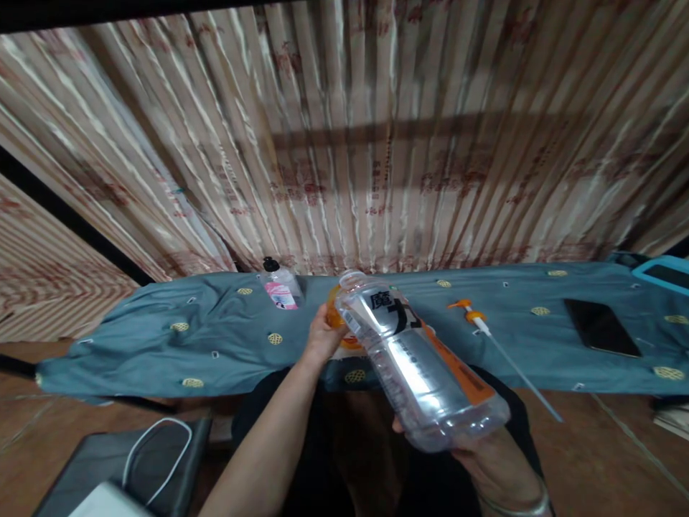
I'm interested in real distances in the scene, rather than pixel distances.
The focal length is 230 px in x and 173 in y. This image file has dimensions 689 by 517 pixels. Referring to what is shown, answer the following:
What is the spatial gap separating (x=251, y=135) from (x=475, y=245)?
1.061 m

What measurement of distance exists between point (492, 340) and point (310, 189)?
2.691 feet

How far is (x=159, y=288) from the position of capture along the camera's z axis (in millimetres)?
611

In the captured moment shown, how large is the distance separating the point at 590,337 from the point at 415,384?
1.212 m

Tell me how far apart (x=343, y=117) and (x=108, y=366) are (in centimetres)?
102.7

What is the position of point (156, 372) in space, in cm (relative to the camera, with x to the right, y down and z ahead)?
(-37.6, 30.3, 44.0)

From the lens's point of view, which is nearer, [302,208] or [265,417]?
[265,417]

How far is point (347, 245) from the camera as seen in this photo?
3.525 ft

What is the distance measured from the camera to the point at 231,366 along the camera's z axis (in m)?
0.447

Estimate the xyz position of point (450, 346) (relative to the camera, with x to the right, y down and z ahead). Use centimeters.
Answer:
(21.2, 23.4, 45.6)

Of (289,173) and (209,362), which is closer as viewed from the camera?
(209,362)

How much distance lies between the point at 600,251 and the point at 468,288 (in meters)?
0.980

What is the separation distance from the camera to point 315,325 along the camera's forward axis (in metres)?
0.375

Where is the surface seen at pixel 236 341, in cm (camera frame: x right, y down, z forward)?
(-24.0, 24.6, 49.6)

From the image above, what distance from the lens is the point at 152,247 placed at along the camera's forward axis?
3.618ft

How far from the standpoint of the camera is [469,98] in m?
0.688

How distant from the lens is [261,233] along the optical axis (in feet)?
3.544

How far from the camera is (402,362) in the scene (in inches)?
7.72

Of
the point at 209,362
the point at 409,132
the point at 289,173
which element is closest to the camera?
the point at 209,362

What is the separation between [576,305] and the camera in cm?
90.8

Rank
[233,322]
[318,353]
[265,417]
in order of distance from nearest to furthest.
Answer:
[265,417]
[318,353]
[233,322]

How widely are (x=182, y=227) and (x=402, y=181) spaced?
0.998 meters

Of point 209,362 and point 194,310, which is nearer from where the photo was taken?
point 209,362
